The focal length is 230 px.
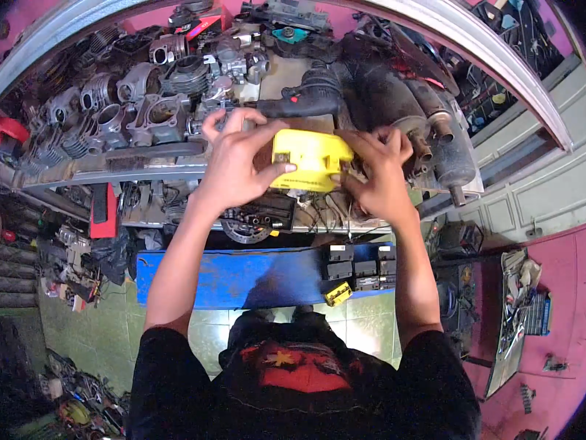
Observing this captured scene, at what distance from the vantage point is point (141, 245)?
1137mm

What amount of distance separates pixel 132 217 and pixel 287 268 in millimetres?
801

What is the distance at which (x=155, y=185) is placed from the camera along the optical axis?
0.728 meters

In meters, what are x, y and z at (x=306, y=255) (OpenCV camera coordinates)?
(0.061, 0.160, 1.014)

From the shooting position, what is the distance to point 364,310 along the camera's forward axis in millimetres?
1472

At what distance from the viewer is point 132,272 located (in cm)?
115.7

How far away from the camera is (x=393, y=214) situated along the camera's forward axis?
0.292 m

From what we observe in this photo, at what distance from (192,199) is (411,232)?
32.0 cm

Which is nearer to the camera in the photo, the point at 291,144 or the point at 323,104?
the point at 291,144

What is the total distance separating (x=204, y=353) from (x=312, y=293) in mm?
888

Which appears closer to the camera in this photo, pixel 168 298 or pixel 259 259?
pixel 168 298

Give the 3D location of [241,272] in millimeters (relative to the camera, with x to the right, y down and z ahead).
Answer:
(-219, 227, 937)

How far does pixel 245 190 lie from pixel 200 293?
834 millimetres

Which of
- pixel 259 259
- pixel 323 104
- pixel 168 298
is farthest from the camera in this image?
pixel 259 259

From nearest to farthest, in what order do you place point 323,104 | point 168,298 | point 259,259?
point 168,298
point 323,104
point 259,259

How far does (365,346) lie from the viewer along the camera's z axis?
1.372m

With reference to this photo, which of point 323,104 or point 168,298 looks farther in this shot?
point 323,104

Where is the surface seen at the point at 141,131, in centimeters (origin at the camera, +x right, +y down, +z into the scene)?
(-31.0, -18.4, 36.2)

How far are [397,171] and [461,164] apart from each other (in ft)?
0.940

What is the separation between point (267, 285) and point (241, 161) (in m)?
0.779

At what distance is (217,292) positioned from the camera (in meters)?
0.927

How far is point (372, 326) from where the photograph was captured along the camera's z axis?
4.709ft

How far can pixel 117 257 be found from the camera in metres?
1.032
